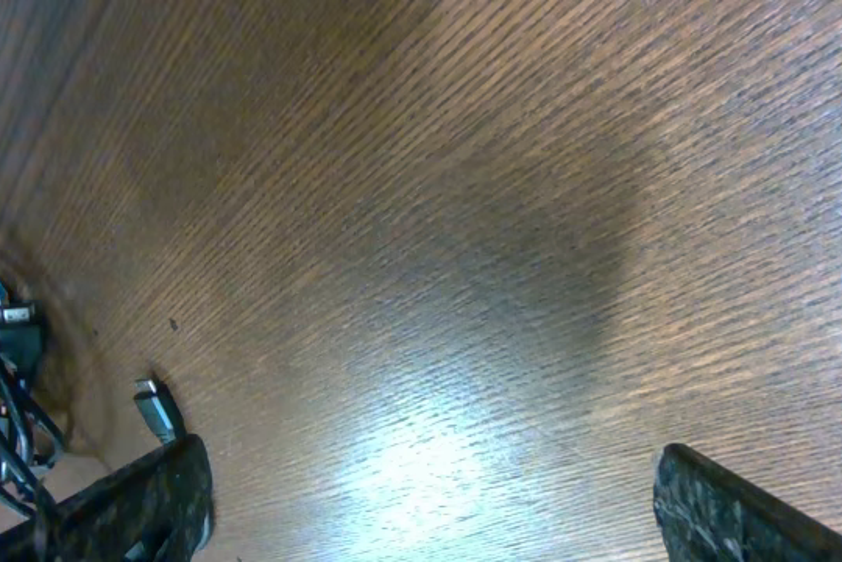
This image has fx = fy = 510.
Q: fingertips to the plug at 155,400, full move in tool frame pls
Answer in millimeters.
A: Move 129 millimeters to the left, 74 millimeters down and 113 millimeters forward.
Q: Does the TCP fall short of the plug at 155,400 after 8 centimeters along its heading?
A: yep
